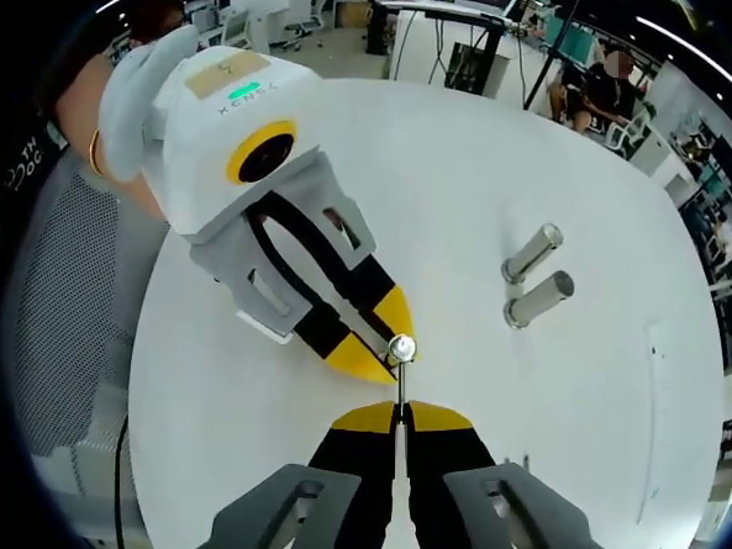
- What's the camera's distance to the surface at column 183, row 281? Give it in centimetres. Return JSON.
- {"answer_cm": 19.9}
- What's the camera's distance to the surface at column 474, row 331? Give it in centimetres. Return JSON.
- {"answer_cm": 18.6}
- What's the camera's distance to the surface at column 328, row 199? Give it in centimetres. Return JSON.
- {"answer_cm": 13.2}
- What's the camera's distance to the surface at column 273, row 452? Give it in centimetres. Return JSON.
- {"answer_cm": 14.3}
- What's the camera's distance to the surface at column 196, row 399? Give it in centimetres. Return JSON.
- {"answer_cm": 15.5}
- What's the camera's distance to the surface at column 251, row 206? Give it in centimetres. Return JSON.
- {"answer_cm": 11.3}
